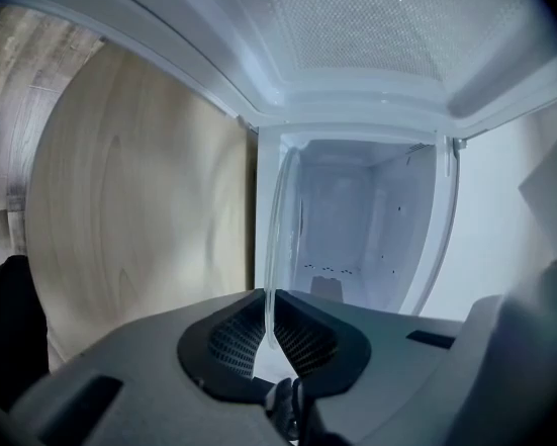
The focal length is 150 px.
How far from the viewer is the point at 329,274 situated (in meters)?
0.384

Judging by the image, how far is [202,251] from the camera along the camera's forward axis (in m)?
0.135

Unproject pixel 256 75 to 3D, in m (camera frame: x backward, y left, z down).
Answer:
(-0.076, 0.013, -0.099)

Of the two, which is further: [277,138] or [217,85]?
[277,138]

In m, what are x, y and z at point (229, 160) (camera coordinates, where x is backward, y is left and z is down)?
(-0.150, 0.051, -0.067)

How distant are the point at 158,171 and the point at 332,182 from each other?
0.387m

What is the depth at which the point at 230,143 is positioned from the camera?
14.4cm

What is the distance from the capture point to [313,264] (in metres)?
0.429

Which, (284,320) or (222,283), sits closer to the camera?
(284,320)

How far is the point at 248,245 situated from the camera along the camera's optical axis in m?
0.217

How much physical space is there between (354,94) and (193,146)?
133 mm

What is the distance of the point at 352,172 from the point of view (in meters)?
0.365

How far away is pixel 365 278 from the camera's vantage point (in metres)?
0.337

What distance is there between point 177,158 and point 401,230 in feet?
1.061

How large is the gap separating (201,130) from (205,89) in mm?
33

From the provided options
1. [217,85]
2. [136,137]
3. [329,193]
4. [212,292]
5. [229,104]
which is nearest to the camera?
[136,137]

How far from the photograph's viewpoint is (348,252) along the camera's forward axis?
407 mm
